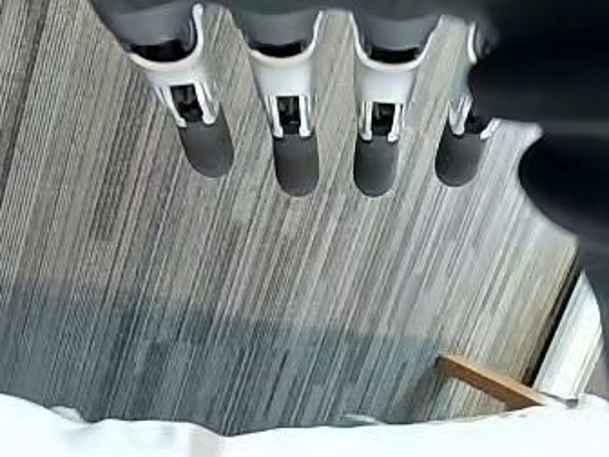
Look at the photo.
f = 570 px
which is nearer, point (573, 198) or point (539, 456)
point (573, 198)
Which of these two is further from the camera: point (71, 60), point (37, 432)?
point (71, 60)
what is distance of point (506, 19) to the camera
approximately 0.062 m
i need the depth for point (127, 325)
approximately 0.782 m
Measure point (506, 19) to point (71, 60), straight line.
approximately 0.667 m
